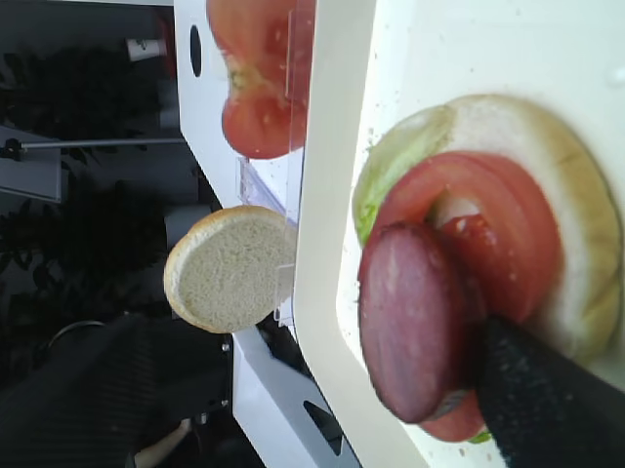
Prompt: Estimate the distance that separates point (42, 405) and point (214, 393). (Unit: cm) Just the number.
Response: 41.9

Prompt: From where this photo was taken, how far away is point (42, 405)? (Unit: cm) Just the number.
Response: 7.7

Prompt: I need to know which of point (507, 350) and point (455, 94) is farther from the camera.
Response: point (455, 94)

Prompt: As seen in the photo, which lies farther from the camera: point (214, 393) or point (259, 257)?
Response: point (214, 393)

